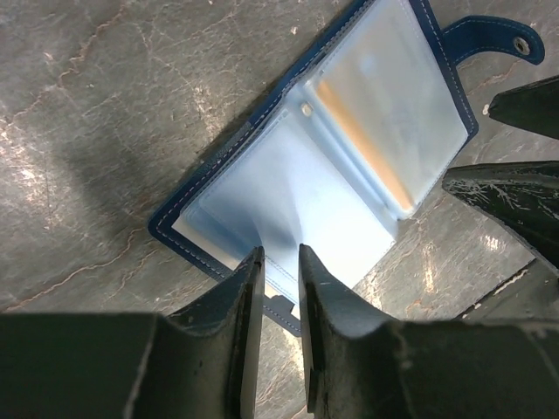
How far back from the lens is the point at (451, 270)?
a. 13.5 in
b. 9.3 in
b
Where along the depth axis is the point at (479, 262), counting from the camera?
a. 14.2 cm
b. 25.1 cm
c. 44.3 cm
b
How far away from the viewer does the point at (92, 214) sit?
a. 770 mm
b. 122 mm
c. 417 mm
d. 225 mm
b
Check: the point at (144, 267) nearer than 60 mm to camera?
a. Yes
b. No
b
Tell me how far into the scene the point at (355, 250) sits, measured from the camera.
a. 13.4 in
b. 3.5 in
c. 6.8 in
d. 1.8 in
c
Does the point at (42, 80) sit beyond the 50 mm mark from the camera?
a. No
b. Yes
b
